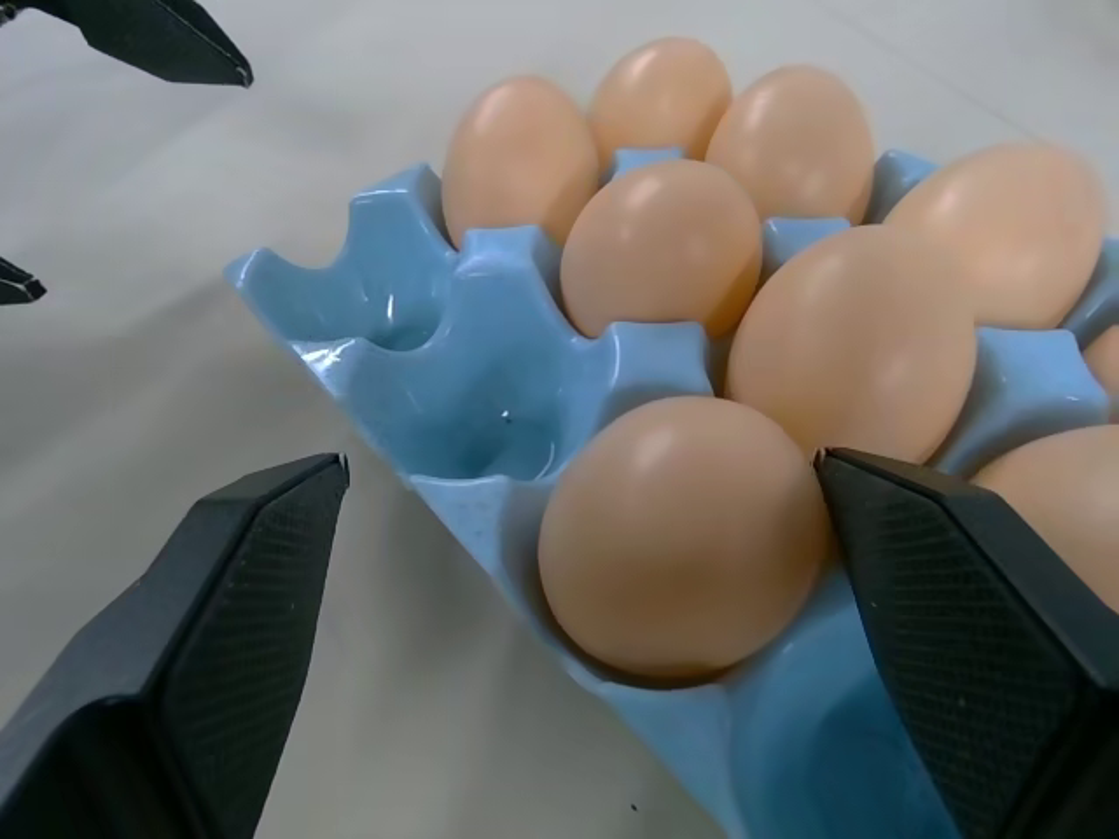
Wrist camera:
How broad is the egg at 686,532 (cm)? 4 centimetres
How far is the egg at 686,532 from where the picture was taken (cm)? 9 centimetres
